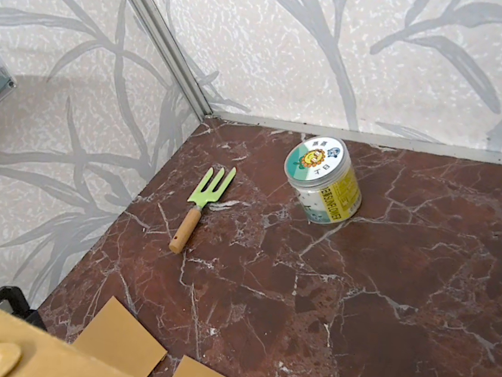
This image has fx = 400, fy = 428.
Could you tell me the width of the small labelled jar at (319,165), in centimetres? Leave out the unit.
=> 7.7
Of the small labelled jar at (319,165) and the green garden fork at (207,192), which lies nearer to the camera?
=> small labelled jar
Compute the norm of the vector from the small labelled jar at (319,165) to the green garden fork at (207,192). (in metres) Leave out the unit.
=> 0.253
